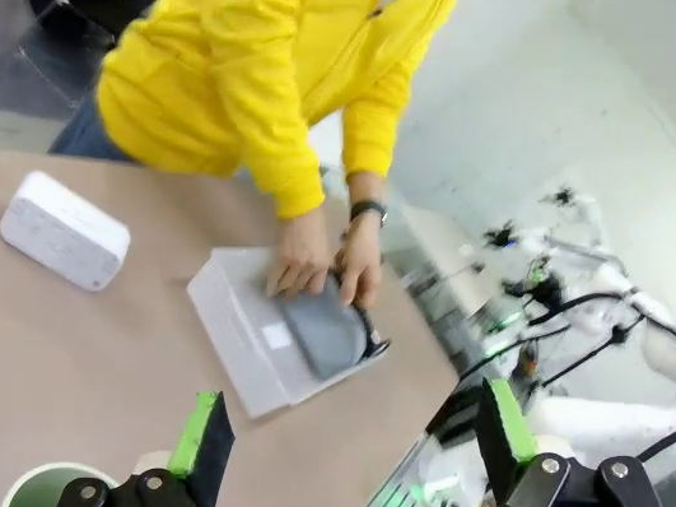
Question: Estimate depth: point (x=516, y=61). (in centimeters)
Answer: 322.9 centimeters

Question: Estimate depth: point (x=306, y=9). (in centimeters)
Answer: 61.5 centimeters

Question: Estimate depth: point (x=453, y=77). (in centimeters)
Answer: 327.9 centimeters

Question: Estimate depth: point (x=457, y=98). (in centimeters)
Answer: 347.2 centimeters

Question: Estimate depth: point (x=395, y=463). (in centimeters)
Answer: 70.7 centimeters

